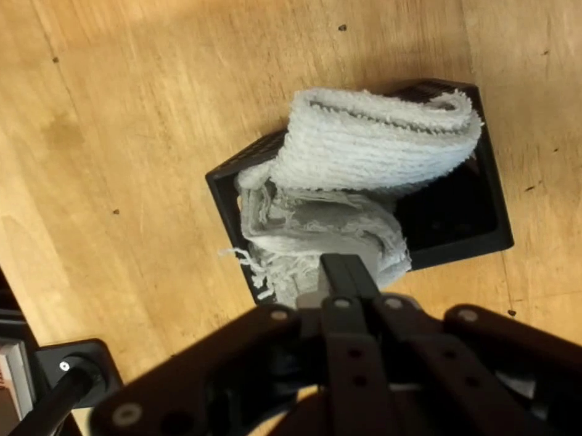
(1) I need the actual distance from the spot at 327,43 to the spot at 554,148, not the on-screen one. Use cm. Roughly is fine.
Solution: 18
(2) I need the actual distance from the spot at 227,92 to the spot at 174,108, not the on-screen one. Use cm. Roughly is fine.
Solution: 5
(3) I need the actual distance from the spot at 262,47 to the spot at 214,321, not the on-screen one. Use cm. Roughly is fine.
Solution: 25
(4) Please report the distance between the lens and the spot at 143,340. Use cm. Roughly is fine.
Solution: 44
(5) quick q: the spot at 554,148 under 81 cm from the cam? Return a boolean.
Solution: true
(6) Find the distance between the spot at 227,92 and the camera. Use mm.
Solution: 352
